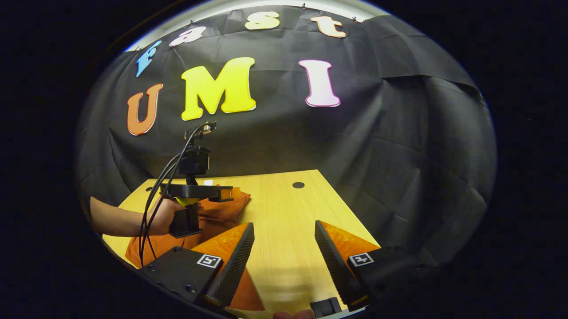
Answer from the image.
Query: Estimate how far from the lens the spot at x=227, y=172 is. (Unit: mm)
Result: roughly 699 mm
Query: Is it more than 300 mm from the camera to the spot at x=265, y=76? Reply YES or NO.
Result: YES
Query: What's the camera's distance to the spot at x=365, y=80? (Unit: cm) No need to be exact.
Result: roughly 54 cm
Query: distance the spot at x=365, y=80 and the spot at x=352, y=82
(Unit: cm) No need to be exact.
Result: roughly 10 cm
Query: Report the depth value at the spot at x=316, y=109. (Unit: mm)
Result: roughly 602 mm
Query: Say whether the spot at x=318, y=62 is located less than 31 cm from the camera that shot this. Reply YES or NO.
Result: NO
